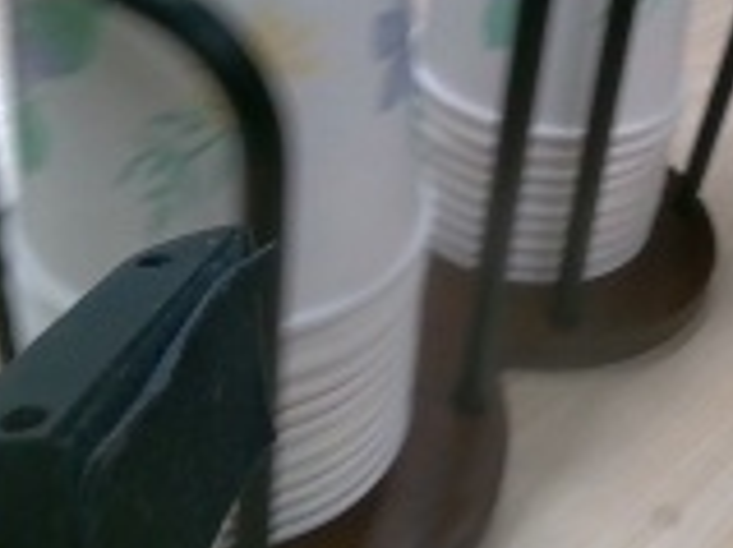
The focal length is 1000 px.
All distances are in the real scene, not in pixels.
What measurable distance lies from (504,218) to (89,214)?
0.07 m

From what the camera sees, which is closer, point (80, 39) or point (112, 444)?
point (112, 444)

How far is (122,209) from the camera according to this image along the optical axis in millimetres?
150

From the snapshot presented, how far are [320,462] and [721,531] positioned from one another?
0.09 metres

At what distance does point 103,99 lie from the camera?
14.1 centimetres

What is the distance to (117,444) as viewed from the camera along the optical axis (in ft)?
0.23

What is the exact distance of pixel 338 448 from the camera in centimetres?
18.7

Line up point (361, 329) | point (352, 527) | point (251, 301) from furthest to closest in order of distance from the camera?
point (352, 527) → point (361, 329) → point (251, 301)

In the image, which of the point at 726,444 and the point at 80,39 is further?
the point at 726,444

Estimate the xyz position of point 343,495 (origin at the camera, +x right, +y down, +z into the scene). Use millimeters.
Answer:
(-3, 42, 197)

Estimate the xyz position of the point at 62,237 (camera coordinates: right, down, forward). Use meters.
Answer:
(-0.044, -0.006, 0.160)

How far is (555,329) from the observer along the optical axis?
0.799 ft

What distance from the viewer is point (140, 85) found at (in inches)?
5.45

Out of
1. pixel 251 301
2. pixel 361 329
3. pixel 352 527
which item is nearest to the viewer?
pixel 251 301

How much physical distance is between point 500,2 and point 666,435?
10.8 centimetres

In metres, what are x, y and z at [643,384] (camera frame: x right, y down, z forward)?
(0.070, 0.028, 0.246)

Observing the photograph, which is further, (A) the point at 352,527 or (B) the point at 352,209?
(A) the point at 352,527

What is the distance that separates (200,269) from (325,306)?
0.07m

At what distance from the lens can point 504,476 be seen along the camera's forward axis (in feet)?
0.69

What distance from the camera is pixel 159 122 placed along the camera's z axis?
141 mm

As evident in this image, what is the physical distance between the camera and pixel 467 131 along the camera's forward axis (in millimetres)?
233

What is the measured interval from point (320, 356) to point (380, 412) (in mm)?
30

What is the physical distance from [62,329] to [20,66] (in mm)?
80
